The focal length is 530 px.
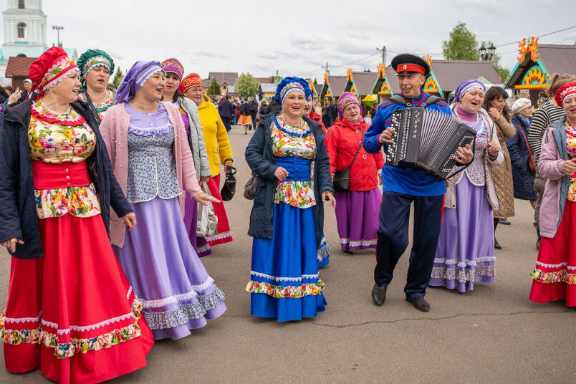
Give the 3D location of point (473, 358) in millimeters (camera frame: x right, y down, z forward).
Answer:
(1343, 1204, 3984)

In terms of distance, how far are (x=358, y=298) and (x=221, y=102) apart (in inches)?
869

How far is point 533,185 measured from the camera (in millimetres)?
8117

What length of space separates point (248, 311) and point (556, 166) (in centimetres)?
303

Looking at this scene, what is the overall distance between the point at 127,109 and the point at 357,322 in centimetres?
259

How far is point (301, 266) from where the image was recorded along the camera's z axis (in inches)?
181

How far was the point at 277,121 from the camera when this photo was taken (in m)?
4.64

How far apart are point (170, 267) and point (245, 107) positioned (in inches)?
1285

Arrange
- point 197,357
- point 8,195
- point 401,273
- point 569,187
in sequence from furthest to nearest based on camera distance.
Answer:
1. point 401,273
2. point 569,187
3. point 197,357
4. point 8,195

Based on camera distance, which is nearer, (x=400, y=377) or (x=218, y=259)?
(x=400, y=377)

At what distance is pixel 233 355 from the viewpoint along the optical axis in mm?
3921

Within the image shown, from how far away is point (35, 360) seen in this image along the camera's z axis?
11.7 feet

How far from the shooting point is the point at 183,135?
4345mm

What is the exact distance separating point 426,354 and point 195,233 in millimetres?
2861

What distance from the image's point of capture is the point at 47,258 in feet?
11.1

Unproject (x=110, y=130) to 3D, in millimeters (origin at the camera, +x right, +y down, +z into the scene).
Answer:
(-1367, -472, 4035)

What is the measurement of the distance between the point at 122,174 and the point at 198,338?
141 centimetres

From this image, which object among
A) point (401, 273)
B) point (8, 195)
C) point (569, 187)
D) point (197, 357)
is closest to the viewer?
point (8, 195)

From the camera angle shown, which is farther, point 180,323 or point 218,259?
point 218,259

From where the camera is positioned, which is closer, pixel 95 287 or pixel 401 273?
pixel 95 287

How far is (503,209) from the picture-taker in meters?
6.86

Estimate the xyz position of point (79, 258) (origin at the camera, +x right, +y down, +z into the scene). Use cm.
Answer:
(-135, 43, 341)

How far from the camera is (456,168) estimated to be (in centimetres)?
496
